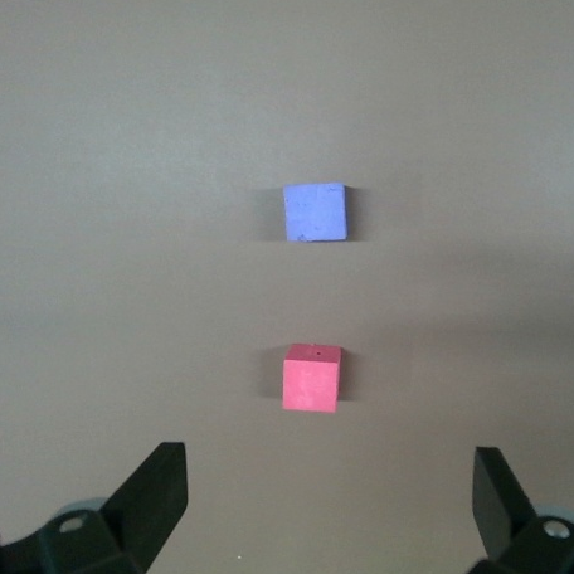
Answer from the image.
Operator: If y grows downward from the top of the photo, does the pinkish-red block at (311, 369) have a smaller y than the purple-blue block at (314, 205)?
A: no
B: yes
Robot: A
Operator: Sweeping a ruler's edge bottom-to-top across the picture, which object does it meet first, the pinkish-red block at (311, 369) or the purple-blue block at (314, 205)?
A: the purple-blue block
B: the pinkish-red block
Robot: B
